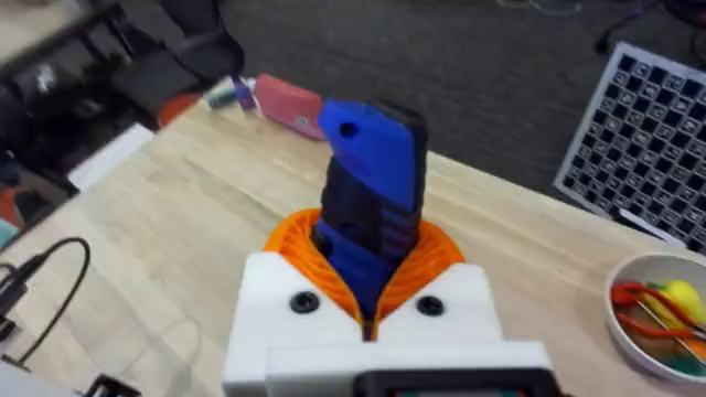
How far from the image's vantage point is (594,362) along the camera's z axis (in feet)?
1.664

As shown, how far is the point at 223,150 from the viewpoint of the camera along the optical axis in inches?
35.72

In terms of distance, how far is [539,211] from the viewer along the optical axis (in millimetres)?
662

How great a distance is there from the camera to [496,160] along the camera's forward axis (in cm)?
200.9

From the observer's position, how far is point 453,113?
7.387 feet

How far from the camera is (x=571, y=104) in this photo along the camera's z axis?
6.989 feet

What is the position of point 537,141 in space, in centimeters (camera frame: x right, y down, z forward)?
(90.3, -25.8, 202.9)

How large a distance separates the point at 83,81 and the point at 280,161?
7.750 feet

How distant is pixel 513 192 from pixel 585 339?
10.14 inches

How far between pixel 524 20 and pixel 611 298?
2654mm

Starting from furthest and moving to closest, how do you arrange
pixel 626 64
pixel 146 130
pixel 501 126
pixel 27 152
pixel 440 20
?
pixel 440 20, pixel 27 152, pixel 501 126, pixel 626 64, pixel 146 130

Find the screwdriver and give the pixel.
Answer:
[370, 210]

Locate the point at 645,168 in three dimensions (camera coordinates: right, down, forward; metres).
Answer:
(1.081, -0.093, 1.513)

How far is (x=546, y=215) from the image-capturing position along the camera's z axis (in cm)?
65.6

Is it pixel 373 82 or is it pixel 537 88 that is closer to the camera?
pixel 537 88

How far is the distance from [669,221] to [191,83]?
77.70 inches

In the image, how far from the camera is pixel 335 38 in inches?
117.88

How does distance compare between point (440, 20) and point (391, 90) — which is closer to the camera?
point (391, 90)
